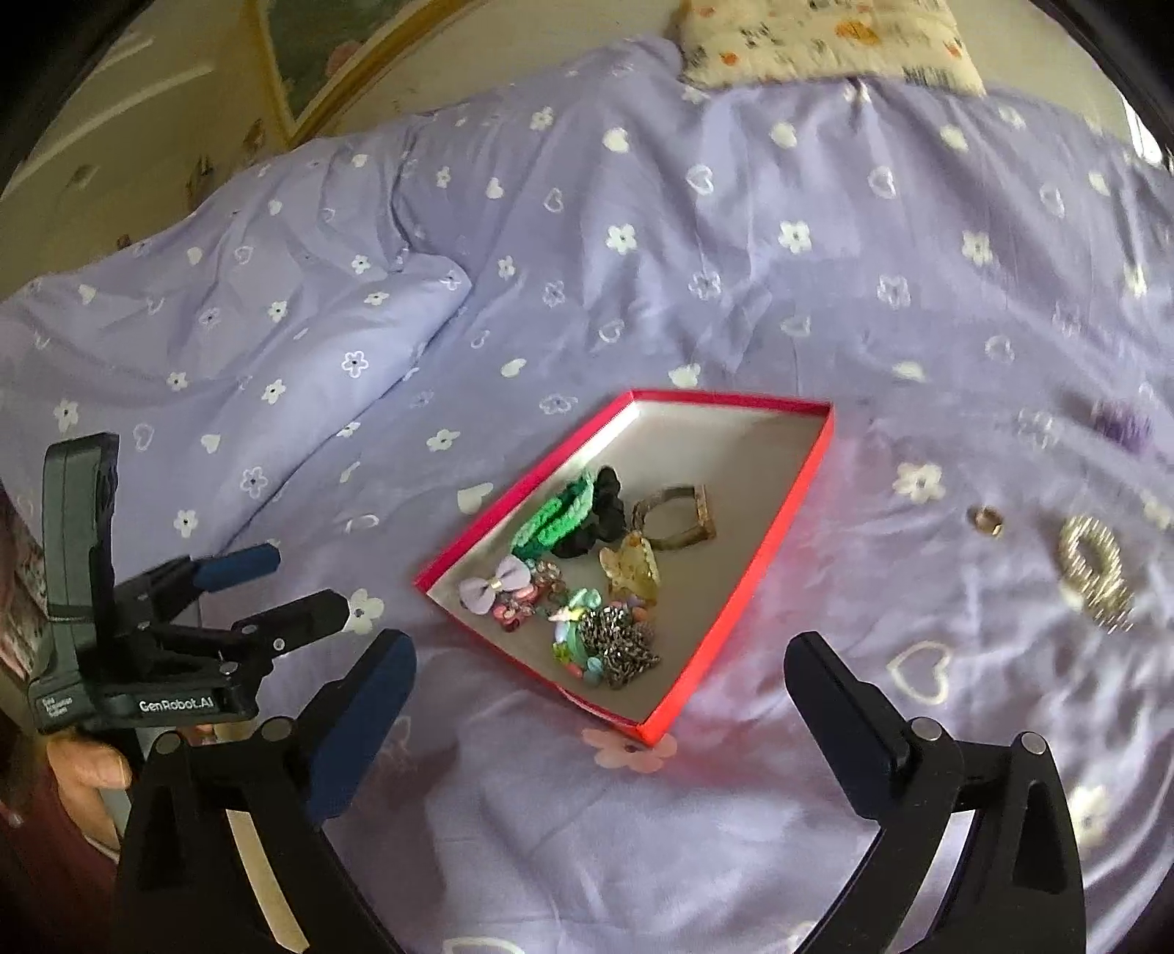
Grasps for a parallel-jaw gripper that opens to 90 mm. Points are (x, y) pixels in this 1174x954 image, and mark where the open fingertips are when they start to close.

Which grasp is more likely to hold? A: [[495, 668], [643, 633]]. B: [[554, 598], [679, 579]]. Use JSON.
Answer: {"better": "B", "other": "slips"}

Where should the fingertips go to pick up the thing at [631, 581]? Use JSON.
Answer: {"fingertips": [[540, 630], [682, 585]]}

